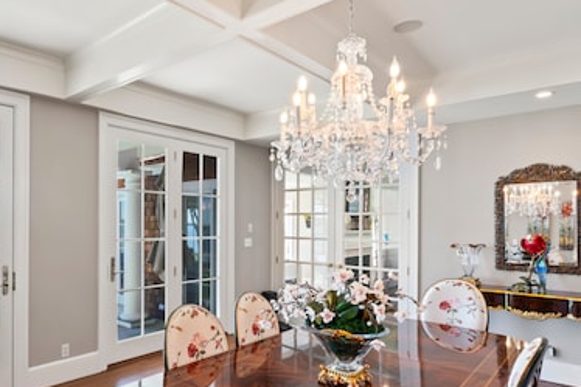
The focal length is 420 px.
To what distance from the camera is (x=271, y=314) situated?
2445mm

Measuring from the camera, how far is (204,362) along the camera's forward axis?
6.19 feet

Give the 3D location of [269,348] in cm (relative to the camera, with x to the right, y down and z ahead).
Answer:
(-12, 80, 216)

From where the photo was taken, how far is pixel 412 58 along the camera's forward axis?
341 centimetres

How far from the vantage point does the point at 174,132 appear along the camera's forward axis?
413 cm

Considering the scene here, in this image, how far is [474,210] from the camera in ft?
14.1

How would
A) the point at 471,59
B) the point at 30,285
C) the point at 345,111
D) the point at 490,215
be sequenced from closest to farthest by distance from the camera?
the point at 345,111
the point at 30,285
the point at 471,59
the point at 490,215

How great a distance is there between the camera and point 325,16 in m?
2.60

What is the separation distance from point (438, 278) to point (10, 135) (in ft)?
13.0

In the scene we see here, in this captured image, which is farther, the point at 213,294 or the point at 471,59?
the point at 213,294

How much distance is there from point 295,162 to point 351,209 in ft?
7.58

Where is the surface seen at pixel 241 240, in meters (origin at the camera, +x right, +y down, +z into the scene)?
(-0.61, 0.56, 4.95)

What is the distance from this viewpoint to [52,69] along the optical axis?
2935 mm

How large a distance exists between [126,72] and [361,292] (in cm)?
197

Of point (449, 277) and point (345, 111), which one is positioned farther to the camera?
point (449, 277)

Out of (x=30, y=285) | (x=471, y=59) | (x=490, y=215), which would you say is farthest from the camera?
(x=490, y=215)

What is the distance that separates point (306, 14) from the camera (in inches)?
100

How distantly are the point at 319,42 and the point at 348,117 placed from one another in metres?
0.56

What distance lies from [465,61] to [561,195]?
4.67 ft

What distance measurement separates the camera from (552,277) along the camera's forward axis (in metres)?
4.01

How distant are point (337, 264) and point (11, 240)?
3397mm

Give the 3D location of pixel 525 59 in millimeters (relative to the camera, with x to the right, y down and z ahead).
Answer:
(1627, -947, 3489)

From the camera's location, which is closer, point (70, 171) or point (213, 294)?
point (70, 171)
